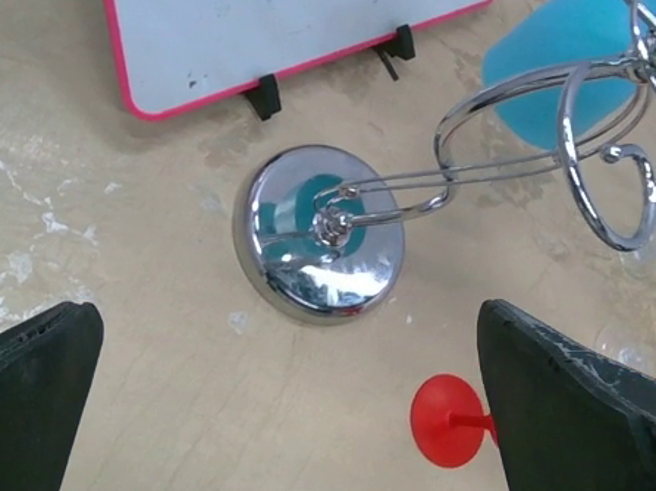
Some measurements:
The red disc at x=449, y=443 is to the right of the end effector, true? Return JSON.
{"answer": true}

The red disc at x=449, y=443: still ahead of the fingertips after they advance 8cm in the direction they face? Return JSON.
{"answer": true}

